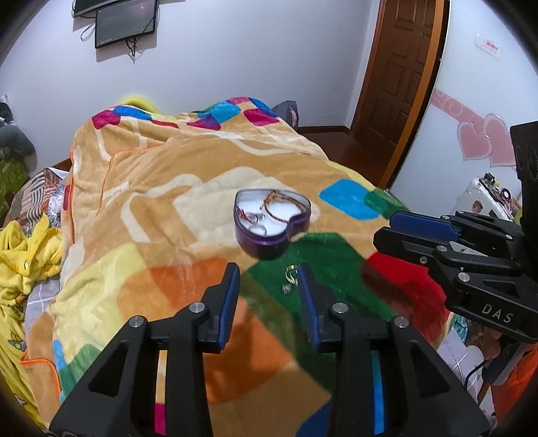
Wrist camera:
**How wide should I open the fingers to get around the purple heart-shaped tin near (271, 221)?**
3.6 in

**Which is the more distant of the purple heart-shaped tin near (271, 221) and the wooden door near (400, 67)?**
the wooden door

**How far is the purple heart-shaped tin near (271, 221) from the wooden door near (400, 67)?**
78.5 in

